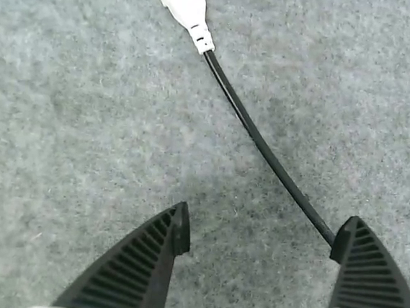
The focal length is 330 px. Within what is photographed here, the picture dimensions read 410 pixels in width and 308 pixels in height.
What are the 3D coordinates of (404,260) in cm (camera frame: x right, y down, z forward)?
(11.4, 6.1, 18.6)

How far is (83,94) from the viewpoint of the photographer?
0.528ft

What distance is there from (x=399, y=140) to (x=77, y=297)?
0.20 metres

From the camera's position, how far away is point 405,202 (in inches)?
7.64

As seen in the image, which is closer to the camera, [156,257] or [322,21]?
[156,257]

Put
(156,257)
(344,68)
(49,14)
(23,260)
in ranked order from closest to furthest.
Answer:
(156,257) → (23,260) → (49,14) → (344,68)

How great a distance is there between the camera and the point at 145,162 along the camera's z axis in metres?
0.16

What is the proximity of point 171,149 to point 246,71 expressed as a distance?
0.207 ft

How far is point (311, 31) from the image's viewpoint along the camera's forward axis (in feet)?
0.66

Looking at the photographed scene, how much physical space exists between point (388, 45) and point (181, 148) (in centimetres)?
15.7

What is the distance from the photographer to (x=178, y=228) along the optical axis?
0.11 metres

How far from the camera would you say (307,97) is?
0.630 feet

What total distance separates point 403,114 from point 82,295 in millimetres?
209

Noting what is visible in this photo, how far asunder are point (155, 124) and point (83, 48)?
5.2cm

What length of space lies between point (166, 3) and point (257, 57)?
0.06 metres

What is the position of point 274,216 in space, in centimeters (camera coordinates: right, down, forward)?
(3.6, 3.3, 17.2)

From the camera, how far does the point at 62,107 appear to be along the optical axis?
158mm

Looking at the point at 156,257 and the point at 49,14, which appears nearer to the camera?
the point at 156,257

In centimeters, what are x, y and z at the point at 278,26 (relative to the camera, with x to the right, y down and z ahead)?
(4.4, -7.6, 19.6)

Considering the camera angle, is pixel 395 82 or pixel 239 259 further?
pixel 395 82

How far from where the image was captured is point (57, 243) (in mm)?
145

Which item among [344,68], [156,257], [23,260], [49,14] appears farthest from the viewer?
[344,68]

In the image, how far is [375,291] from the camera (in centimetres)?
9.2
